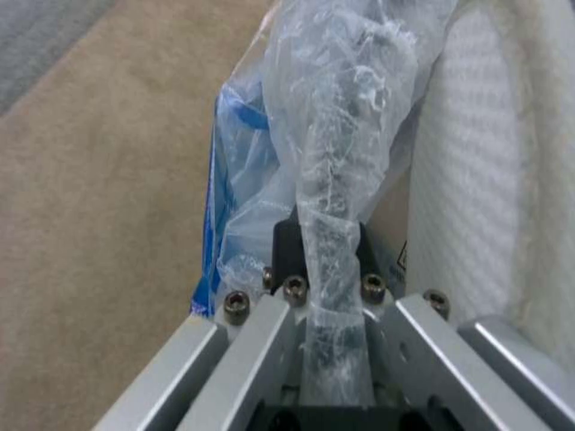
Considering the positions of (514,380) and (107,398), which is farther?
(107,398)

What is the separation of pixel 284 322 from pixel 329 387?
0.022m

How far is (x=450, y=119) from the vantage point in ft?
0.457

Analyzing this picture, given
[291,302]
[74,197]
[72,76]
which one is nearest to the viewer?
[291,302]

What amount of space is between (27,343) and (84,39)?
444 mm

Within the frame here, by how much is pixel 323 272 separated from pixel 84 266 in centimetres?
38.0

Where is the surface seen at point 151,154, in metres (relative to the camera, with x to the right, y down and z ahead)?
(-0.208, -0.073, 0.448)

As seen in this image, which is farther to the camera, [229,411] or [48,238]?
[48,238]

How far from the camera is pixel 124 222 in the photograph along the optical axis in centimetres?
39.8

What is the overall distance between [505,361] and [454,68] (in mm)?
105

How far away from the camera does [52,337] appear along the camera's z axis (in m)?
0.331

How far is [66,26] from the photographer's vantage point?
56.6cm

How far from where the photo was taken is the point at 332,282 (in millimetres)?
102

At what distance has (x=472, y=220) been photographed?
0.404ft

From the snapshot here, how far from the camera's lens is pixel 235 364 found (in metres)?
0.071

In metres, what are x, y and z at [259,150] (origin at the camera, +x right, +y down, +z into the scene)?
(-0.017, -0.031, 0.182)

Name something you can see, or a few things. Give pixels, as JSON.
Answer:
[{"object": "plastic liner", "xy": [335, 120]}]

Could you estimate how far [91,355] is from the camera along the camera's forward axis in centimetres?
32.9
